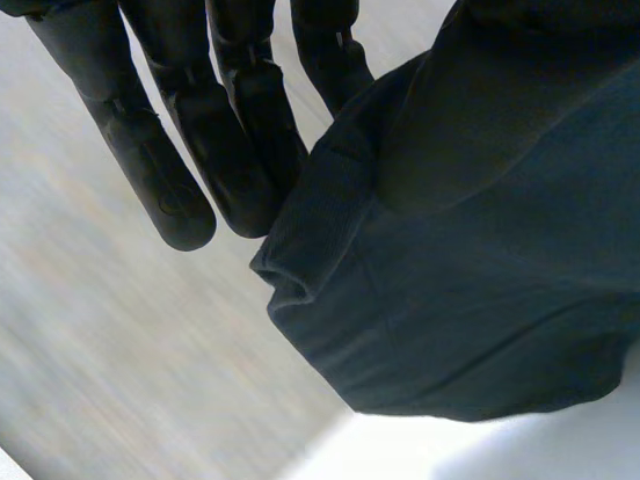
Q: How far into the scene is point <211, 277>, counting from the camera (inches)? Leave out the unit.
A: 22.7
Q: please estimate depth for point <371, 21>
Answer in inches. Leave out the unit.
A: 24.4
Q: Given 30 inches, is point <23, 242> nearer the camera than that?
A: Yes.
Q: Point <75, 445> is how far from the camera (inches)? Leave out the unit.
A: 21.6
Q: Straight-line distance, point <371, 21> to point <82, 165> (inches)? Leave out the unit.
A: 16.7
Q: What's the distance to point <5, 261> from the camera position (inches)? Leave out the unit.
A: 21.3
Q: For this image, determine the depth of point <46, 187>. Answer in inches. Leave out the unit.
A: 21.7
